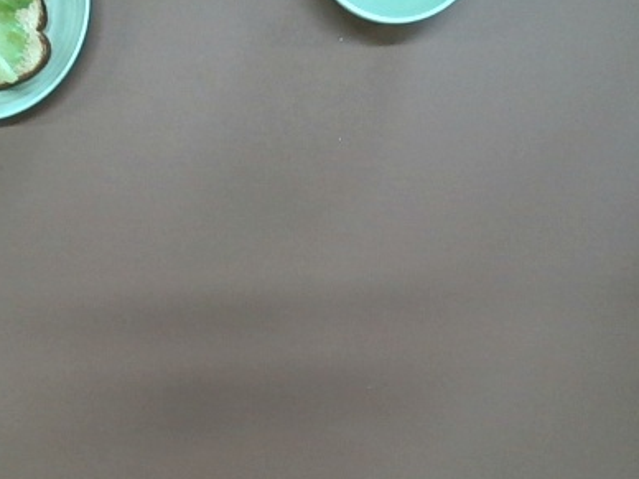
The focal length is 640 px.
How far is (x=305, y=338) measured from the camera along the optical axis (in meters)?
0.567

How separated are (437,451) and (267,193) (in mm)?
282

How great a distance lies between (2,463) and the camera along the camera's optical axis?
0.555m

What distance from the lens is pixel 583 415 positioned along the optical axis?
601mm

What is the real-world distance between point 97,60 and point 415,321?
355 millimetres

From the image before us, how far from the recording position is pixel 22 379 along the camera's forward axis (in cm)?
54.8

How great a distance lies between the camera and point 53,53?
0.513 meters

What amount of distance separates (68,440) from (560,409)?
17.74 inches

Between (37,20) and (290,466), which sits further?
(290,466)

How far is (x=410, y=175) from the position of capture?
561 millimetres

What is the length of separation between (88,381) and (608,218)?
18.95 inches

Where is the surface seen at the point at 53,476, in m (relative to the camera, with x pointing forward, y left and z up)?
(0.561, 0.247, -0.221)

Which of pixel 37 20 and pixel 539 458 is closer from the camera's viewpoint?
pixel 37 20

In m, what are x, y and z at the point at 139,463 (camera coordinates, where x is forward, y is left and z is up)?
(0.567, 0.166, -0.207)

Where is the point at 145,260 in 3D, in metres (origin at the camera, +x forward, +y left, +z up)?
(0.547, 0.153, -0.019)

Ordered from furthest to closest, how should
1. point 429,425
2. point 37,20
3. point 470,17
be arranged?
1. point 429,425
2. point 470,17
3. point 37,20

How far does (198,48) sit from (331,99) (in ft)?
0.393

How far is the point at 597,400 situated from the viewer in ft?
1.969

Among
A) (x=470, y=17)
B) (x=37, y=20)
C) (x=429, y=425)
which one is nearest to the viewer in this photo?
(x=37, y=20)

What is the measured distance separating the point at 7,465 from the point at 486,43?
567mm

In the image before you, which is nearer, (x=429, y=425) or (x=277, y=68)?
(x=277, y=68)

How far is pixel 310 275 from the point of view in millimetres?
561

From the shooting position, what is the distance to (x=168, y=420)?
0.564 meters
